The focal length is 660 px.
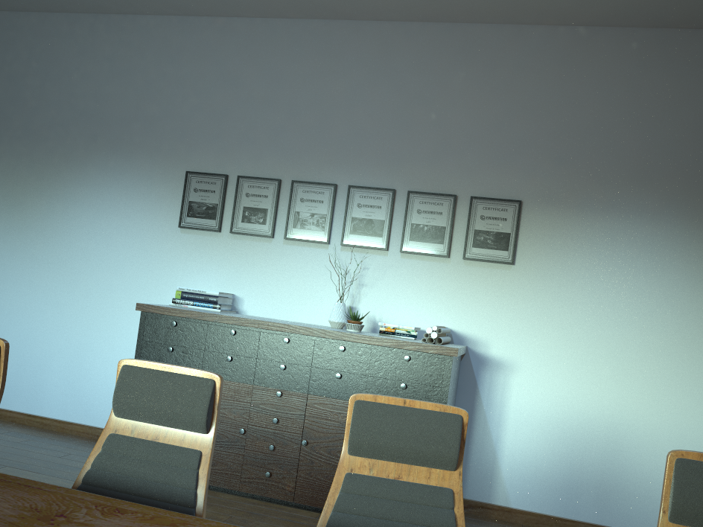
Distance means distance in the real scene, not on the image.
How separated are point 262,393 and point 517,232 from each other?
2.21 metres

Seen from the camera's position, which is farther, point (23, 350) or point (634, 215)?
point (23, 350)

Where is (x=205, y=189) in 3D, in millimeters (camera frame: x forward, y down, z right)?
(5591, -619, -1228)

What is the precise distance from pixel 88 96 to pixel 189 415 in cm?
466

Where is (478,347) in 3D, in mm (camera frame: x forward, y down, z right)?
(4938, 632, 958)

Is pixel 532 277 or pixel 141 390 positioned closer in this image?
pixel 141 390

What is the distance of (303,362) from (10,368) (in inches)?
121

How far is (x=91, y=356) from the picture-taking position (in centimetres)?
573

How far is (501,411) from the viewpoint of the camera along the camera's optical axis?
15.9 ft

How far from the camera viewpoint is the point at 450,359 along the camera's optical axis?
168 inches

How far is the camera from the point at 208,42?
5744mm

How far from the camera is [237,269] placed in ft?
18.0

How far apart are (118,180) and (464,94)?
9.95 ft

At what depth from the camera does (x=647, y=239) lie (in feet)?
15.5

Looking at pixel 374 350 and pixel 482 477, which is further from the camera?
pixel 482 477

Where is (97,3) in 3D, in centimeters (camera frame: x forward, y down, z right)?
(582, -223, -218)

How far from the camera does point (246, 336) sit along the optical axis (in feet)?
15.1

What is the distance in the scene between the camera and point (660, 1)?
449 cm

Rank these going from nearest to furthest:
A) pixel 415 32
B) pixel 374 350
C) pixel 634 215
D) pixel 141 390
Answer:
pixel 141 390 → pixel 374 350 → pixel 634 215 → pixel 415 32

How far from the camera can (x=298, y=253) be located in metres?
5.36

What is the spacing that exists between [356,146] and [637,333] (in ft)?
8.38

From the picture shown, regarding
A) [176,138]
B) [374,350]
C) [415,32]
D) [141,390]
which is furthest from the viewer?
[176,138]

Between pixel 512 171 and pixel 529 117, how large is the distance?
42cm
